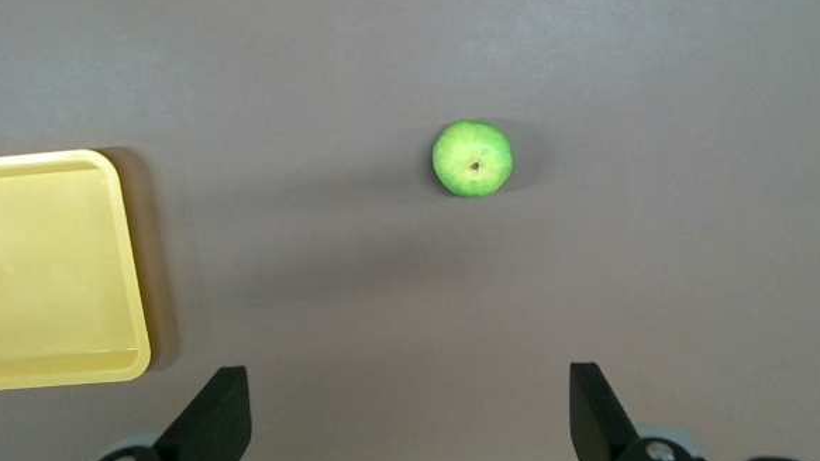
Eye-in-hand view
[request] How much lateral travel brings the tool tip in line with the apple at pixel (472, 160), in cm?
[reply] right 3.9 centimeters
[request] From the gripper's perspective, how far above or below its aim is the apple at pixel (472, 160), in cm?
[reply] up 3.4 centimeters
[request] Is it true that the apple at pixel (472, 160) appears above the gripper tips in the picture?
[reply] yes
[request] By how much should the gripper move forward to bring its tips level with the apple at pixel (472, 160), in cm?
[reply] 35.1 centimeters
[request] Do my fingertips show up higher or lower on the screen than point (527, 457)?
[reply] higher
